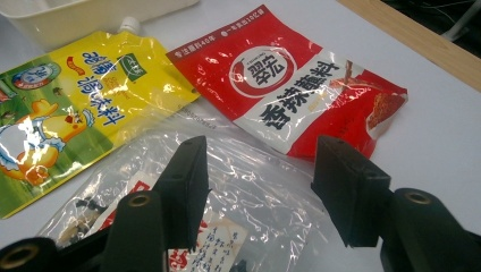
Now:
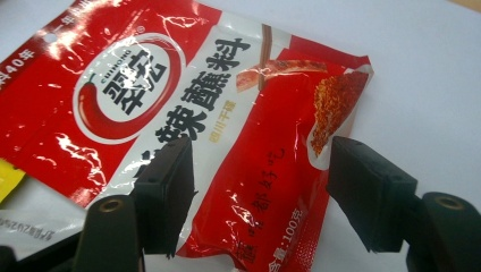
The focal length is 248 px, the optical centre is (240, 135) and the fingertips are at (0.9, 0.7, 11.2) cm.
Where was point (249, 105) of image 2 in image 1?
[335, 96]
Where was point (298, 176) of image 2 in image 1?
[359, 133]
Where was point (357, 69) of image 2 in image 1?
[399, 95]
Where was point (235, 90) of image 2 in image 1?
[328, 87]
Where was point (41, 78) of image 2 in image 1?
[216, 52]
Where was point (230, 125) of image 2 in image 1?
[322, 104]
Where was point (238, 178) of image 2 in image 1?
[323, 128]
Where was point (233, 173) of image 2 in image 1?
[320, 126]
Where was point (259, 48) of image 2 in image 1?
[344, 70]
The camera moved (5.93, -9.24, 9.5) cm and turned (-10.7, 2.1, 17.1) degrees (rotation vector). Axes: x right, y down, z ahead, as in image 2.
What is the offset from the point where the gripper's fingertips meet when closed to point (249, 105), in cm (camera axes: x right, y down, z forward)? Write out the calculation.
In image 1: (335, 96)
Lens distortion: small
Corrected for the turn = (335, 96) rotated by (10.7, -2.1, -17.1) degrees = (307, 21)
Disparity in y = 21 - 105 = -84 px
Pixels from centre = 21 - 135 = -114 px
Depth = (focal length * move down - pixels from centre * move ahead) / disparity = (248 * (-9.24) - (-114) * 9.5) / (-84) = (-2291.52 - (-1083)) / (-84) = -1208.52 / (-84) = 14.4 cm
Right of the camera = (x - centre x) * depth / focal length = (249 - 240) * 14.4 / 248 = 0.5 cm
Down from the camera = (y - centre y) * depth / focal length = (105 - 135) * 14.4 / 248 = -1.7 cm
Offset = (right, down, depth) - fingertips = (0.5, -1.7, 14.4) - (0.9, 0.7, 11.2) = (-0.4, -2.4, 3.2) cm
Between the fingers? no
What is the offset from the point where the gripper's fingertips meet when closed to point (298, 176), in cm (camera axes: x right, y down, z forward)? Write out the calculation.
In image 1: (359, 133)
Lens distortion: small
Corrected for the turn = (359, 133) rotated by (10.7, -2.1, -17.1) degrees = (339, 53)
Disparity in y = 53 - 176 = -123 px
Pixels from centre = 53 - 135 = -82 px
Depth = (focal length * move down - pixels from centre * move ahead) / disparity = (248 * (-9.24) - (-82) * 9.5) / (-123) = (-2291.52 - (-779)) / (-123) = -1512.52 / (-123) = 12.3 cm
Right of the camera = (x - centre x) * depth / focal length = (298 - 240) * 12.3 / 248 = 2.9 cm
Down from the camera = (y - centre y) * depth / focal length = (176 - 135) * 12.3 / 248 = 2.0 cm
Offset = (right, down, depth) - fingertips = (2.9, 2.0, 12.3) - (0.9, 0.7, 11.2) = (2.0, 1.3, 1.1) cm
Between the fingers? maybe
